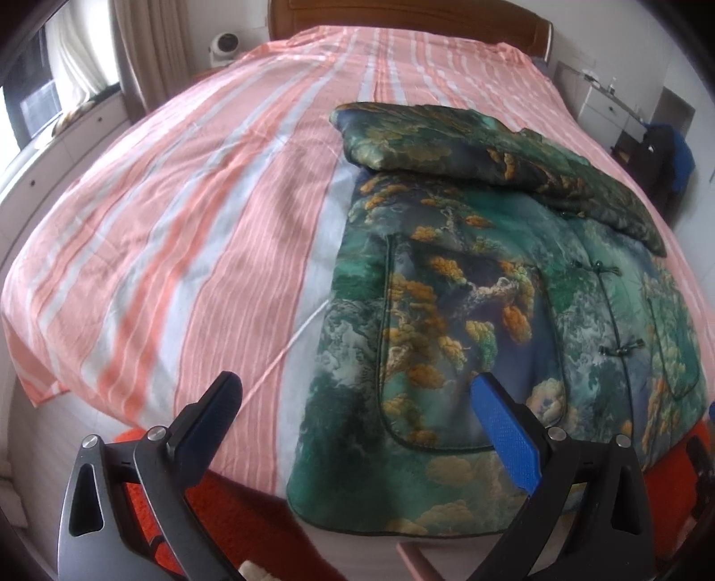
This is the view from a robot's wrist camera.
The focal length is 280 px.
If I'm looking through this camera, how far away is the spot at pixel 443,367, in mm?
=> 156
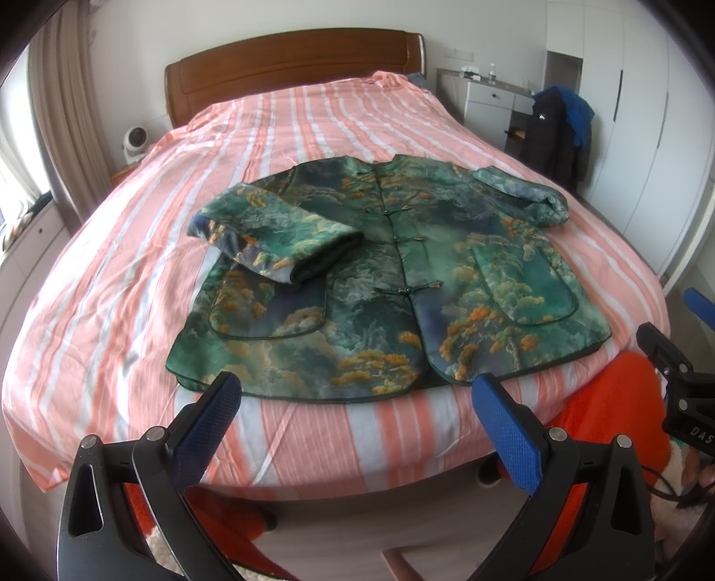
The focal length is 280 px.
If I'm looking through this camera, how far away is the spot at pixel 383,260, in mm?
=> 363
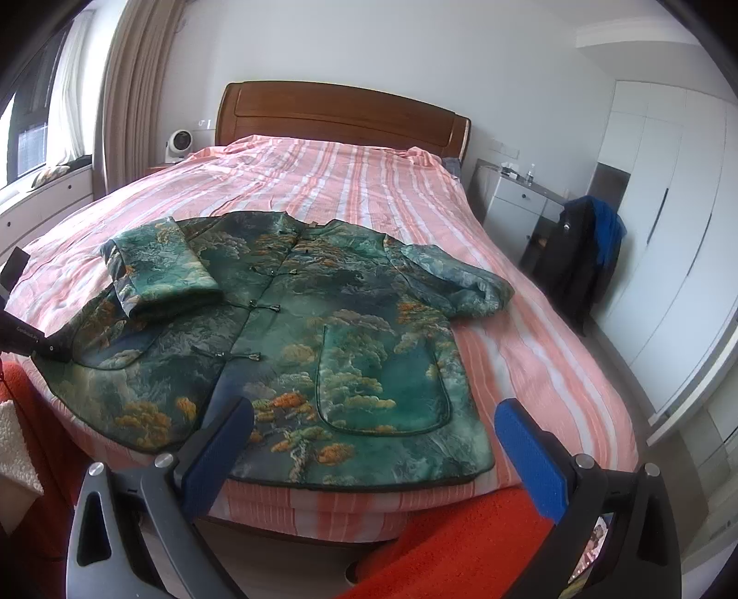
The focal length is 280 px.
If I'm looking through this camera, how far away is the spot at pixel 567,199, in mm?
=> 2014
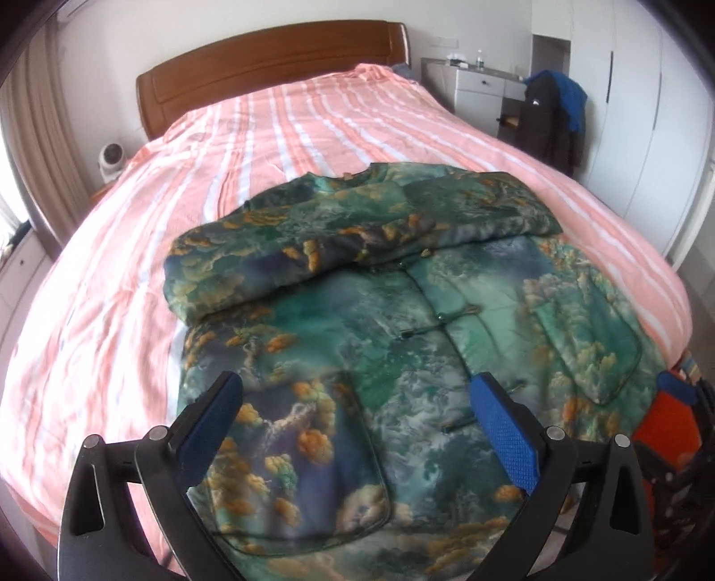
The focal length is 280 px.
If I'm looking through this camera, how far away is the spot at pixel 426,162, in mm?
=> 605
